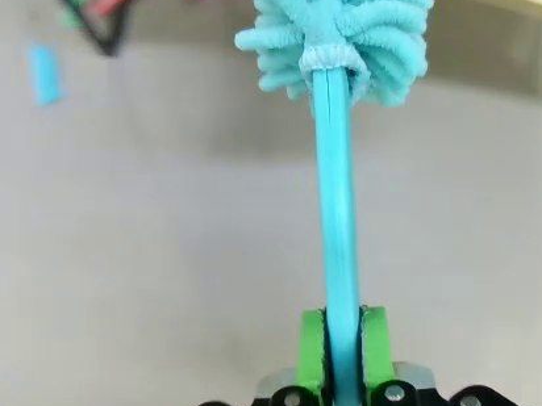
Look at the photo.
Q1. camera to the spot at pixel (474, 160) distance pls
[A] 76.9 cm
[B] 36.2 cm
[C] 52.7 cm
[D] 112.1 cm
A1. B

Q2. Please report the distance between the lens and the spot at pixel (241, 143).
[A] 24.7 cm
[B] 35.7 cm
A2. B

Q3. what depth is the spot at pixel (412, 267) at
[A] 35.2 cm
[B] 66.8 cm
A3. A

Q4. Find the depth of the spot at pixel (487, 301).
[A] 13.7 cm
[B] 8.6 cm
[C] 21.9 cm
[D] 35.1 cm
A4. D

Q5. What's the length of the vector from the spot at pixel (161, 58) to the spot at pixel (412, 267)?
[A] 15.6 cm
[B] 41.5 cm
[C] 25.5 cm
A5. C

